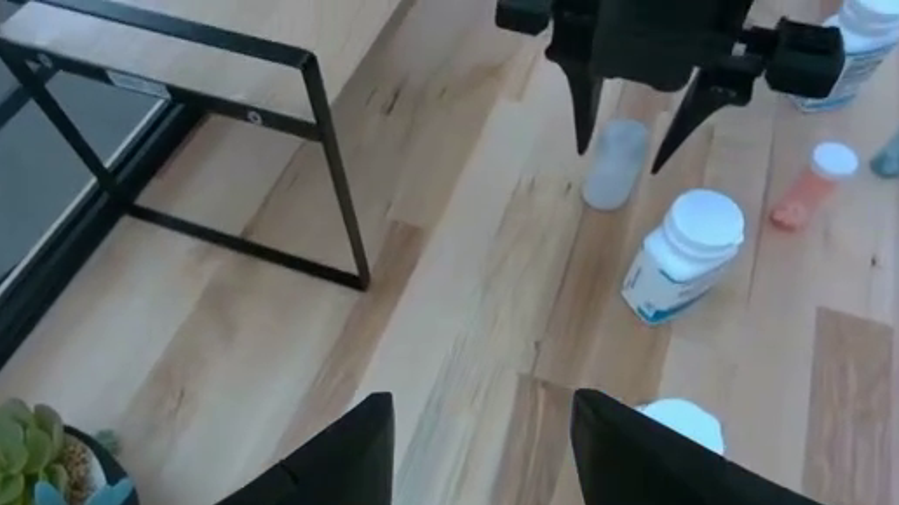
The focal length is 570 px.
After mirroring the image left-to-right, would the small bottle at column 833, row 164 sit to the right or left of the white bottle at column 690, row 246?
Answer: Left.
Shove the small bottle at column 833, row 164 away from the white bottle at column 690, row 246: does it go left or right in this picture?
Answer: Right.
